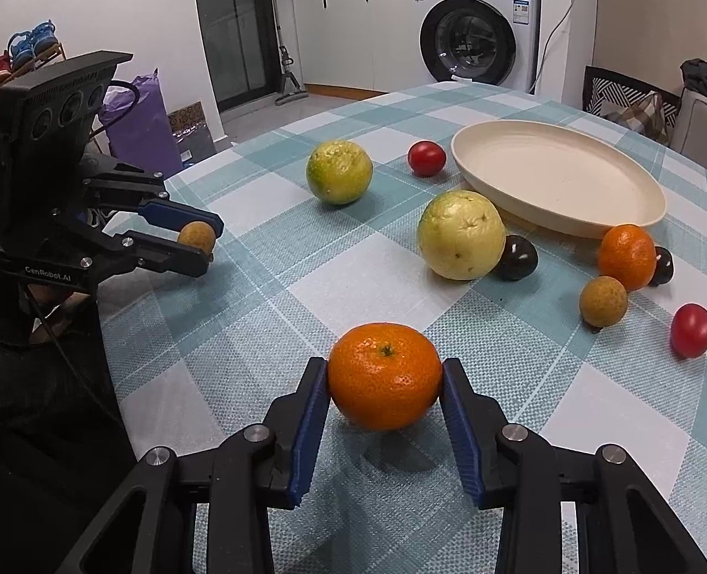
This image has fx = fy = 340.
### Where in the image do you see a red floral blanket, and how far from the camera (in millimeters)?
I can't tell, because I don't see any red floral blanket.

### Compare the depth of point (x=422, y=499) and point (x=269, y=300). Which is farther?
Point (x=269, y=300)

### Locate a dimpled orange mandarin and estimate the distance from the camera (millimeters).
(x=384, y=374), 98 millimeters

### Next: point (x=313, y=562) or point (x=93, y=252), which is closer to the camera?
Point (x=313, y=562)

